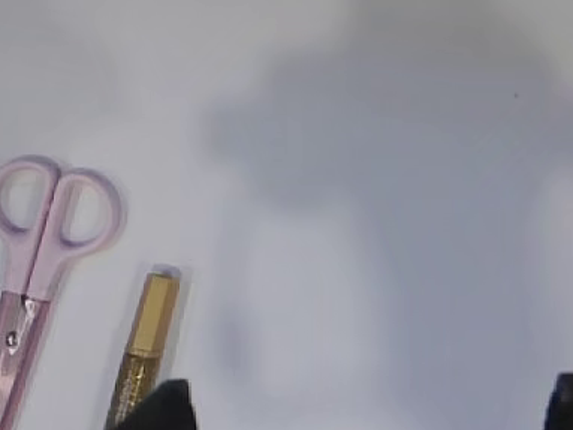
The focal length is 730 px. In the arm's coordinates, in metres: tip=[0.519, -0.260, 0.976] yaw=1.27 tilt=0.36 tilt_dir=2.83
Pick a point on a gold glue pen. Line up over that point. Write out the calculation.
Gold glue pen: pixel (144, 346)
Spot straight below the gripper: (356, 273)
Error right in the picture ~ -0.085 m
Error up in the picture ~ -0.027 m
Picture right, in the arm's axes = (cos(yaw), sin(yaw)) = (cos(1.27), sin(1.27)) = (0.296, 0.955)
Picture up, in the arm's axes = (-sin(yaw), cos(yaw)) = (-0.955, 0.296)
Move = error right * picture right + error up * picture up = -0.085 * (0.296, 0.955) + (-0.027) * (-0.955, 0.296) = (0.001, -0.089) m
New position = tip + move = (0.519, -0.260) + (0.001, -0.089) = (0.520, -0.349) m
Distance to move = sqrt(0.001**2 + (-0.089)**2) = 0.089 m
Lined up already (within 0.02 m)? 0.089 >= 0.02, so no
